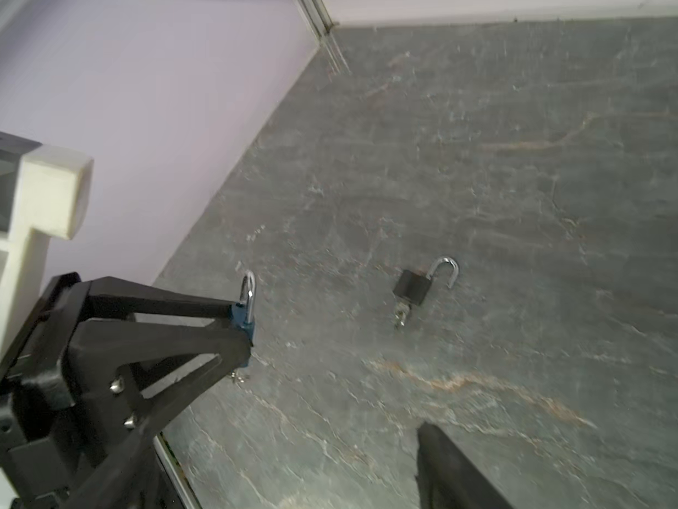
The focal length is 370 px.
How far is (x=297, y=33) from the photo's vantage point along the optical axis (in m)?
0.751

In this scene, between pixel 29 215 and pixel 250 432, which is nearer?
pixel 29 215

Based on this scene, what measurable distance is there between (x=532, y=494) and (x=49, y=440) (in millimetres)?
332

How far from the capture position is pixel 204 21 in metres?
0.606

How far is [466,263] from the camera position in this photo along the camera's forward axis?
41.5 cm

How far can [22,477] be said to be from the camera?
0.133 m

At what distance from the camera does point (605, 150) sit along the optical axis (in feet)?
1.339

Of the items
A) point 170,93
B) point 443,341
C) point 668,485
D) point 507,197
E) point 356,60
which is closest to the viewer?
point 668,485

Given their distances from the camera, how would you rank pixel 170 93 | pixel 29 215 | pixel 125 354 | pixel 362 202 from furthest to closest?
pixel 170 93, pixel 362 202, pixel 125 354, pixel 29 215

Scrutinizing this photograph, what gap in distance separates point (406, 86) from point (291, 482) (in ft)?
1.697

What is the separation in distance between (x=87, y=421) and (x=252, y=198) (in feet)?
1.597

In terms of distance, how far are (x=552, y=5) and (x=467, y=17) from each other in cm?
10.9

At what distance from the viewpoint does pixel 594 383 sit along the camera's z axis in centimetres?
33.2

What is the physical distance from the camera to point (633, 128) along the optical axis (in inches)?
15.99

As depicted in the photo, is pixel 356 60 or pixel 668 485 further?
pixel 356 60

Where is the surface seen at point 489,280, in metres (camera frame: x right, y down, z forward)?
(0.146, 0.023, 0.399)

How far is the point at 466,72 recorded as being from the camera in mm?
533

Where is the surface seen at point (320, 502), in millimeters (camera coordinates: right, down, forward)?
(-21, 224, 371)

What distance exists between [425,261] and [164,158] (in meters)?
0.490

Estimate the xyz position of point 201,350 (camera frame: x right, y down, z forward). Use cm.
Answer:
(-6.8, 4.4, 17.7)

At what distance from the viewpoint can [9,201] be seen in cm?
12.3

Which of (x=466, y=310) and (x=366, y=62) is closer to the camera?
(x=466, y=310)

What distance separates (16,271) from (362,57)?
643 millimetres
